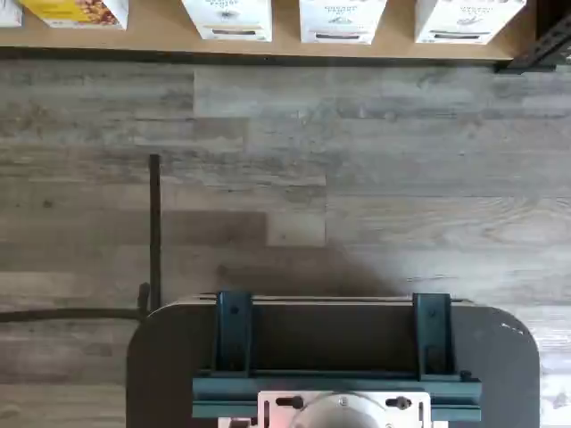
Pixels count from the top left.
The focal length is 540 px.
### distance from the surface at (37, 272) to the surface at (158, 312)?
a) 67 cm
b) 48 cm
b

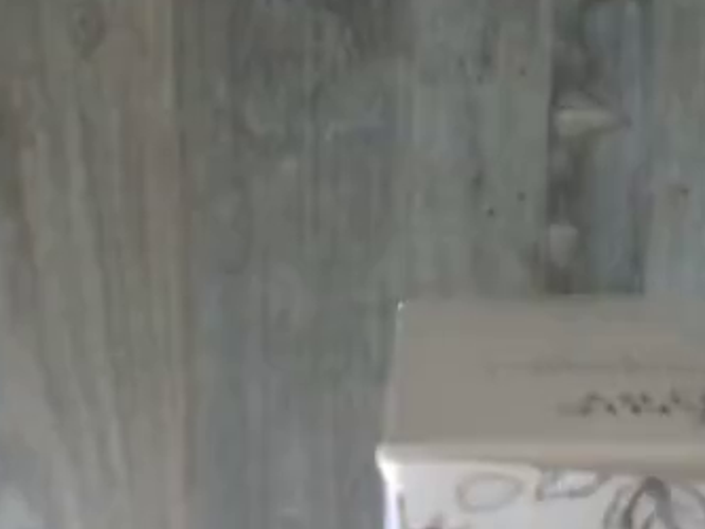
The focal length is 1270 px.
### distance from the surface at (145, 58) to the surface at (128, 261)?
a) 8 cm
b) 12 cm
a

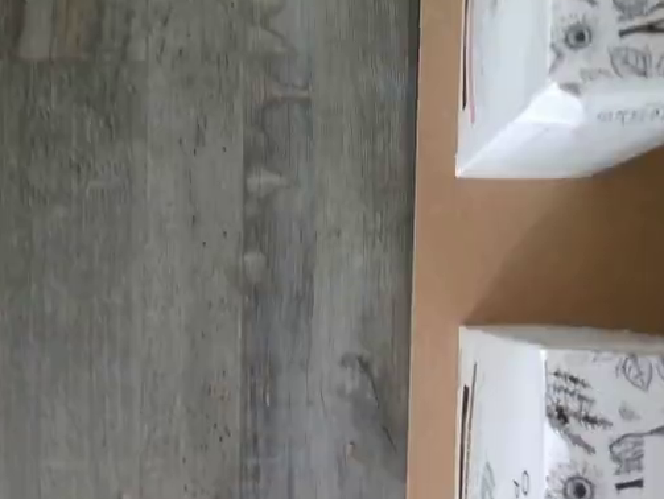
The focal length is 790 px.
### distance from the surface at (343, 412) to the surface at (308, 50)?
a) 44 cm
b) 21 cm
b

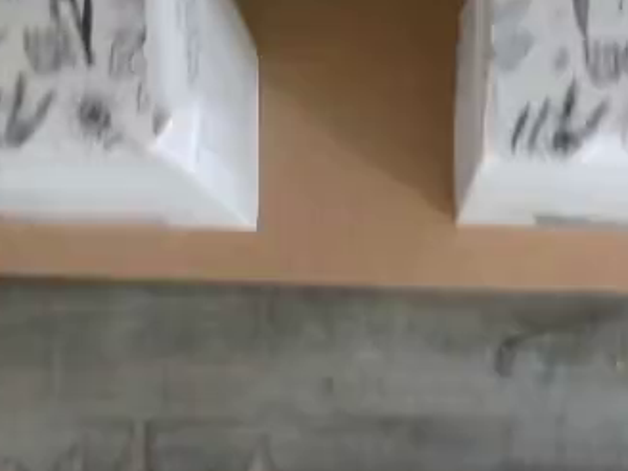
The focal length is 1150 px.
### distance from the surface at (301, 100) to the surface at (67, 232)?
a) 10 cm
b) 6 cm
a

